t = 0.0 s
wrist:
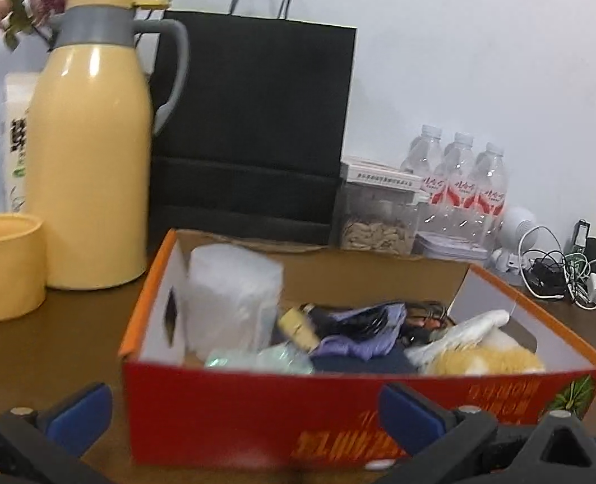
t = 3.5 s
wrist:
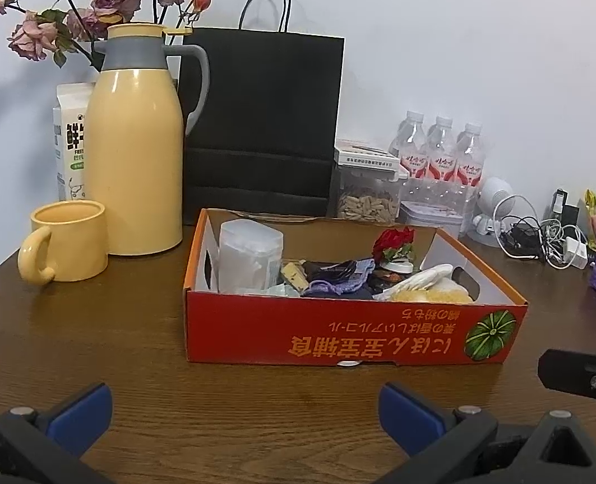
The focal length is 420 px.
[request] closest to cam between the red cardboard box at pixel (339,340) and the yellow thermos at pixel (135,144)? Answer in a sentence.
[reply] Out of the red cardboard box at pixel (339,340) and the yellow thermos at pixel (135,144), closest to the camera is the red cardboard box.
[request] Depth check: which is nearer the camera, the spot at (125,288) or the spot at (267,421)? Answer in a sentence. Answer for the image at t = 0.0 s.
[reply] Depth-wise, of the spot at (125,288) and the spot at (267,421), the nearer is the spot at (267,421).
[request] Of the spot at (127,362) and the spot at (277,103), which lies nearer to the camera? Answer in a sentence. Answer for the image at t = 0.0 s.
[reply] From the camera's viewpoint, the closer of the spot at (127,362) and the spot at (277,103) is the spot at (127,362).
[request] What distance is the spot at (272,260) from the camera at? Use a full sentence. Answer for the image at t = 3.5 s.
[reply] The camera's distance to the spot at (272,260) comes out to 41.3cm.
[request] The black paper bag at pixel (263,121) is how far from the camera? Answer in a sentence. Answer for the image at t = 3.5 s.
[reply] Looking through the camera, the black paper bag at pixel (263,121) is about 63.8cm away.
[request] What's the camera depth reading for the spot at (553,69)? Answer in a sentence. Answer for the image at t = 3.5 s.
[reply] In camera coordinates, the spot at (553,69) has a depth of 74.3cm.
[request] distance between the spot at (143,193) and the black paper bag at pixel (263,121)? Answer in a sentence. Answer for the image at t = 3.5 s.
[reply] The spot at (143,193) and the black paper bag at pixel (263,121) sit about 23.1cm from each other.
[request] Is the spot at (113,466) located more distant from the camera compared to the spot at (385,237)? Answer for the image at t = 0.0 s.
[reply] No
